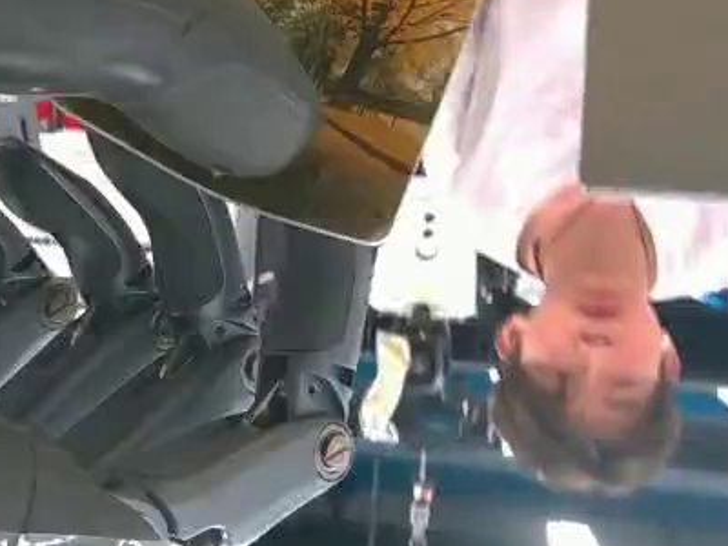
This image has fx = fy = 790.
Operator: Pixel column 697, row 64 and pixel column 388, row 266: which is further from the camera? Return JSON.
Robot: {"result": "pixel column 388, row 266"}
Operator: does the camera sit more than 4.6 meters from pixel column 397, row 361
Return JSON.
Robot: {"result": false}
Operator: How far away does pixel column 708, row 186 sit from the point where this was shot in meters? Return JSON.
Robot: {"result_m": 0.32}
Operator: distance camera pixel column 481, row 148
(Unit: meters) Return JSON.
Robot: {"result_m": 1.02}
